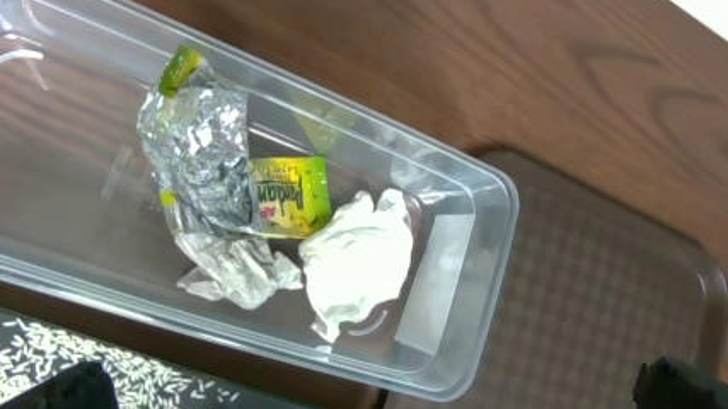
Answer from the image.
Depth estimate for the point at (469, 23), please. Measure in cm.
43.6 centimeters
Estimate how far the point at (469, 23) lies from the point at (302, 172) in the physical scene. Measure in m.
0.189 meters
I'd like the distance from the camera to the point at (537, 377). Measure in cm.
43.1 centimeters
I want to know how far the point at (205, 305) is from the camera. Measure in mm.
347 millimeters
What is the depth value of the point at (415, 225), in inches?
15.7 inches
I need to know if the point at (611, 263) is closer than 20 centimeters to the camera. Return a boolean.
false
